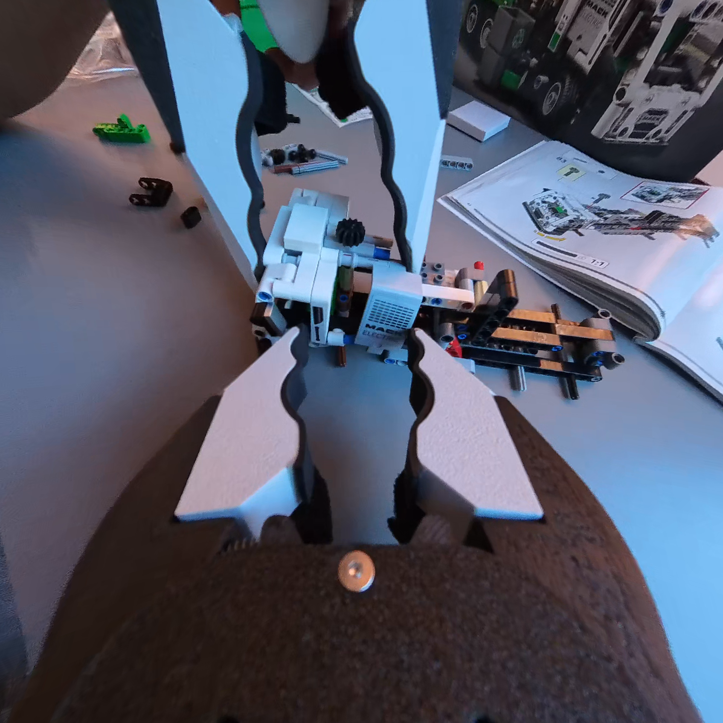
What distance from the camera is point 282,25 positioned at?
112 millimetres

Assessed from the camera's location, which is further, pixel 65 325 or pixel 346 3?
pixel 65 325

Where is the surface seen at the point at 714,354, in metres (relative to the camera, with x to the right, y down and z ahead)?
(0.235, -0.005, 0.202)

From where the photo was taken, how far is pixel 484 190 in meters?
0.27

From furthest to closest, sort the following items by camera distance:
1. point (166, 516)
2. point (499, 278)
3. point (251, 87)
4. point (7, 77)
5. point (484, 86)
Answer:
point (484, 86) > point (7, 77) > point (499, 278) > point (251, 87) > point (166, 516)

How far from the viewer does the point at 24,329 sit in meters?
0.18

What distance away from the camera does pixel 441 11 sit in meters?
0.10

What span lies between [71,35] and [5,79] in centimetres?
5.9

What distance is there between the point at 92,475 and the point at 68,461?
0.01 metres

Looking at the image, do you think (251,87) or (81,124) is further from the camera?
(81,124)

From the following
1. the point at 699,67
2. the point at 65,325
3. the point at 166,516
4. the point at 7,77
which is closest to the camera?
the point at 166,516

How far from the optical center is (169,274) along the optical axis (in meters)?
0.20

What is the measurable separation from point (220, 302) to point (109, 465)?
0.11 metres

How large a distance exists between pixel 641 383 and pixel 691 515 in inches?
2.99

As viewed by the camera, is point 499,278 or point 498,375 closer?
point 499,278

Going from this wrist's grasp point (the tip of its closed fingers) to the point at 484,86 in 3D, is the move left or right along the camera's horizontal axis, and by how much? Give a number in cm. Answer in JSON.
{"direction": "right", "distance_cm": 14.2}

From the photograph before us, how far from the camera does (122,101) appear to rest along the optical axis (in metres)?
0.30

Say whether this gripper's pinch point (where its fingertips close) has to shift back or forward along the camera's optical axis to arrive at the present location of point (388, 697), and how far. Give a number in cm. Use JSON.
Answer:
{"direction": "back", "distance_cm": 11.4}

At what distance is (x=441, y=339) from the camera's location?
0.513 feet

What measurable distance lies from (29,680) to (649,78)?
459 millimetres

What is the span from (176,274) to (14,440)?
122 mm

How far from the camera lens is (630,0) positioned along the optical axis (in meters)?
0.24

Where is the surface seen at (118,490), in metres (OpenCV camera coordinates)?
(-0.115, 0.061, 0.143)

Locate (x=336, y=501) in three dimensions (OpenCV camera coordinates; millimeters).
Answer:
(-12, 68, 148)

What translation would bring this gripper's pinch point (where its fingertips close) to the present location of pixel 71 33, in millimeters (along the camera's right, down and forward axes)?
(-195, -206, 53)

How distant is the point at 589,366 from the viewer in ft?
0.61

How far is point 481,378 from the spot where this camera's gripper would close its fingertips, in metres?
0.09
